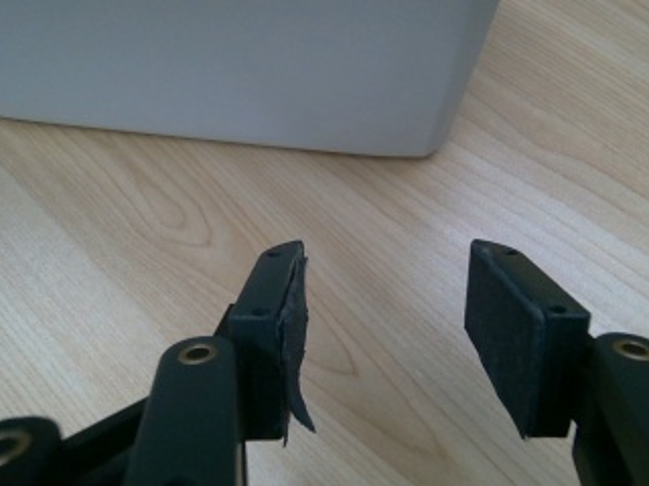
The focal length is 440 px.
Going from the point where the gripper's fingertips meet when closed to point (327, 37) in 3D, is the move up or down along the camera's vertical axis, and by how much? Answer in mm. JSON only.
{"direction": "up", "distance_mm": 65}

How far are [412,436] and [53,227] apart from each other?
0.16m

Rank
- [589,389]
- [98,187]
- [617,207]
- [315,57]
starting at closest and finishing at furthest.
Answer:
[589,389] → [315,57] → [617,207] → [98,187]

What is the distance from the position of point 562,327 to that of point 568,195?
0.409ft

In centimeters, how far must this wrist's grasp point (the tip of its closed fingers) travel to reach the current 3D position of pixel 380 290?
5.6

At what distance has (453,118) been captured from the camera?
0.15 m

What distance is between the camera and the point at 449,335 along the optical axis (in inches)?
6.23

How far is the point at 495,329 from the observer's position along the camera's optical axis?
8.7 centimetres

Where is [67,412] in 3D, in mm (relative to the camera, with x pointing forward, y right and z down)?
(161, -91, 60)

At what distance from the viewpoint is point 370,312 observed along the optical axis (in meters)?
0.16

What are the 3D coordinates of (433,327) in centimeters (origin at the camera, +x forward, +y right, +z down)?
(16.0, 4.0, 3.1)

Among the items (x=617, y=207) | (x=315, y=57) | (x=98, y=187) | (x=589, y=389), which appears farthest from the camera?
(x=98, y=187)

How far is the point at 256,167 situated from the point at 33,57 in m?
0.08

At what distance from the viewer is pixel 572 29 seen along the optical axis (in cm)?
20.0

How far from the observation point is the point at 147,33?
0.446 feet

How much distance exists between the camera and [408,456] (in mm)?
146

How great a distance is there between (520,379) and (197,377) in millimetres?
54

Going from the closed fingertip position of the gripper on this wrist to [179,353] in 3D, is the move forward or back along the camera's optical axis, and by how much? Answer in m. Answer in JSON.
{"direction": "back", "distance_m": 0.042}

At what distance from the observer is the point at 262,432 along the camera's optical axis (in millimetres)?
77

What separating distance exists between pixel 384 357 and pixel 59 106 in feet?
0.53

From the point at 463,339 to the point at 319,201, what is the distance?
7.7cm

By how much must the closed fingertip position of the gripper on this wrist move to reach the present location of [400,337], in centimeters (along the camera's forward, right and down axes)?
(4.8, 1.2, 2.8)

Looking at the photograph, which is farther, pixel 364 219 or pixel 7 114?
pixel 7 114

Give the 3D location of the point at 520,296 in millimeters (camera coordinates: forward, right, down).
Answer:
(76, 35, 9)

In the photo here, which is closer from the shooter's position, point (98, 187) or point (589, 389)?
point (589, 389)

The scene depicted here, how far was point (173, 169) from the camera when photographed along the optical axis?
7.52 inches
